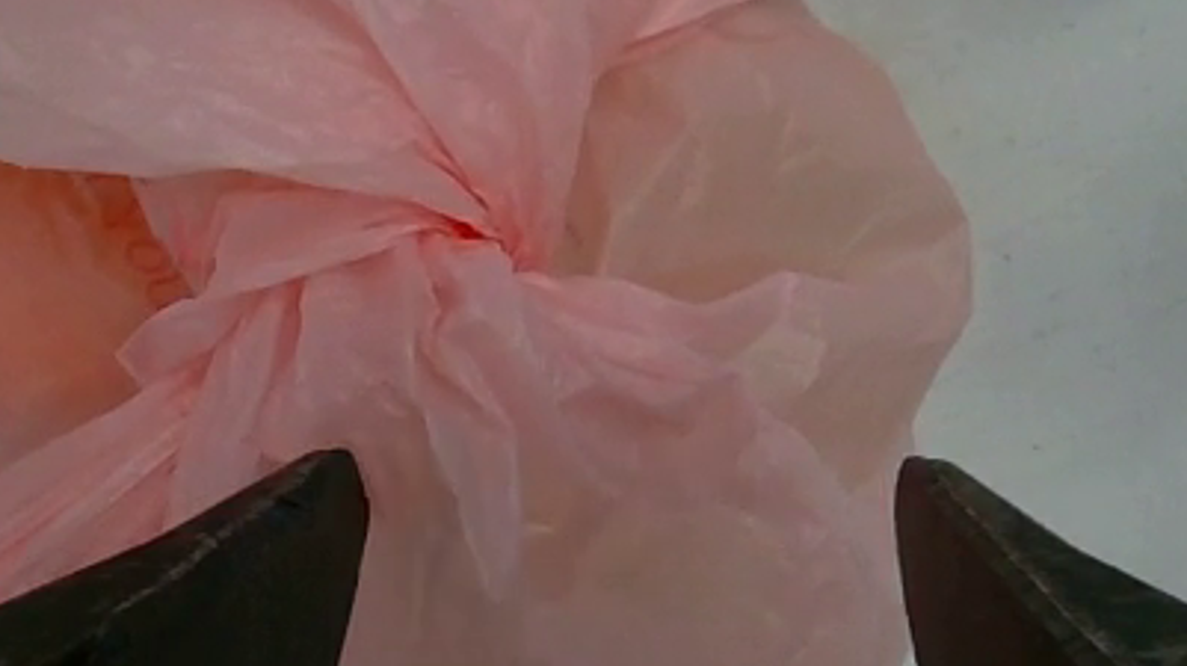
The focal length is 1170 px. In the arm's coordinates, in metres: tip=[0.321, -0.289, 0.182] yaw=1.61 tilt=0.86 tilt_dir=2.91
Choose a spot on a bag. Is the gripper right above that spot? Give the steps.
Bag: pixel (285, 48)
Where the gripper would land: (611, 475)
Gap right in the image ≈ -0.040 m
Gap up in the image ≈ 0.054 m
Image right, in the arm's axes = (cos(yaw), sin(yaw)) = (cos(1.61), sin(1.61)) = (-0.039, 0.999)
Image up, in the arm's axes = (-sin(yaw), cos(yaw)) = (-0.999, -0.039)
Move = gap right × image right + gap up × image up = -0.040 × (-0.039, 0.999) + 0.054 × (-0.999, -0.039) = (-0.052, -0.042) m
Target = tip + move = (0.321, -0.289) + (-0.052, -0.042) = (0.269, -0.331) m
Length of the move = √((-0.052)² + (-0.042)²) = 0.067 m
Lined up (within 0.02 m)? 0.067 ≥ 0.02, so no
